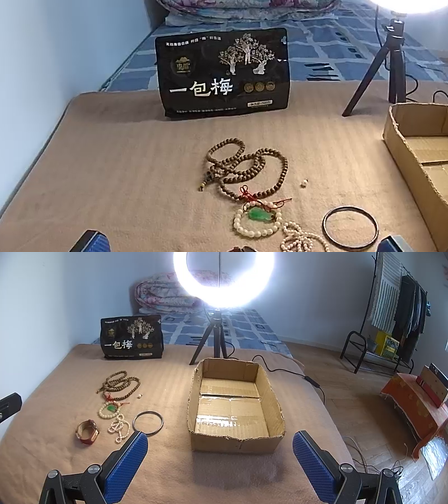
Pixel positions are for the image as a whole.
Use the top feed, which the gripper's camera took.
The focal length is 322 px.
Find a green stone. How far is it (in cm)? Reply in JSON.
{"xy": [257, 214], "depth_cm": 39.4}
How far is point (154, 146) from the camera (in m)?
0.519
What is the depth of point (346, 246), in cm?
33.8
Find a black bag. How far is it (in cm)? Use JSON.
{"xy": [223, 73], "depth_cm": 55.6}
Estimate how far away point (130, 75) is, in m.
0.809
